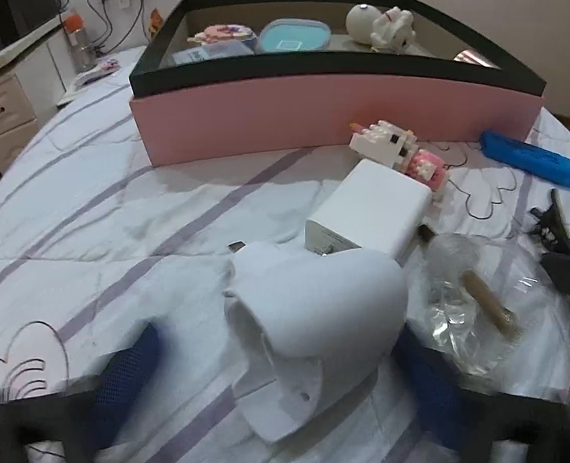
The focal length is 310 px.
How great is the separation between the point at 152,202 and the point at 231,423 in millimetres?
112

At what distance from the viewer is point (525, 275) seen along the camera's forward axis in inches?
4.88

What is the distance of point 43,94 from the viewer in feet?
2.46

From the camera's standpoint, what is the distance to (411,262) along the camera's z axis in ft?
0.43

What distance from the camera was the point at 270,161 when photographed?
17.0 cm

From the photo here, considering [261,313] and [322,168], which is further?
[322,168]

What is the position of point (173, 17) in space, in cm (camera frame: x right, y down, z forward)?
(-9.9, -19.5, 22.2)

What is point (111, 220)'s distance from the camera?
0.472ft

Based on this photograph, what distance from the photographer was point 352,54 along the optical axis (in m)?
0.14

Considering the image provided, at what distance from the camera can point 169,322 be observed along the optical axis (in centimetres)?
11.3

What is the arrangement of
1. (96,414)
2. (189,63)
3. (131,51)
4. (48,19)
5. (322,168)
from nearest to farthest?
(96,414), (189,63), (322,168), (48,19), (131,51)

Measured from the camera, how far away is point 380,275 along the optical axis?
8.3 centimetres

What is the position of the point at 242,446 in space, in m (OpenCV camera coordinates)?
(-0.013, 0.071, 0.085)

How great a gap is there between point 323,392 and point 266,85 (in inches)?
5.38

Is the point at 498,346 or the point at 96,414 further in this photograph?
the point at 498,346

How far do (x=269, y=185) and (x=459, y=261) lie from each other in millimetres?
99

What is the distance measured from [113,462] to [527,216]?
237mm

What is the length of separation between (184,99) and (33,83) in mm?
1022

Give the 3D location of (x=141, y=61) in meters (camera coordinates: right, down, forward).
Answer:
(-0.079, -0.096, 0.143)

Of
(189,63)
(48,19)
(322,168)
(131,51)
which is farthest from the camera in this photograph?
(131,51)

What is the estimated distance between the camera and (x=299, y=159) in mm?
171

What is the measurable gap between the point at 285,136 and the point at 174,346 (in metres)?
0.12

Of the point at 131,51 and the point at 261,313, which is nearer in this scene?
the point at 261,313
